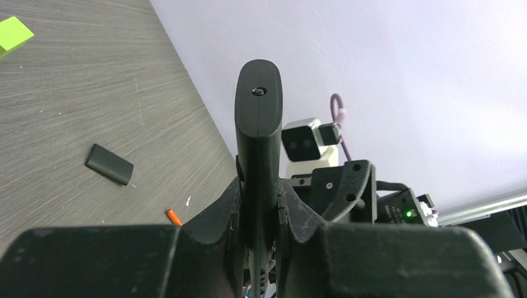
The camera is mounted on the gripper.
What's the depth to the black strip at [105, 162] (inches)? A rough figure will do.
The black strip at [105, 162] has a depth from the camera of 15 in.
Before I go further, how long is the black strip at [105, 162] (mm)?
Measured end to end, the black strip at [105, 162] is approximately 60 mm.
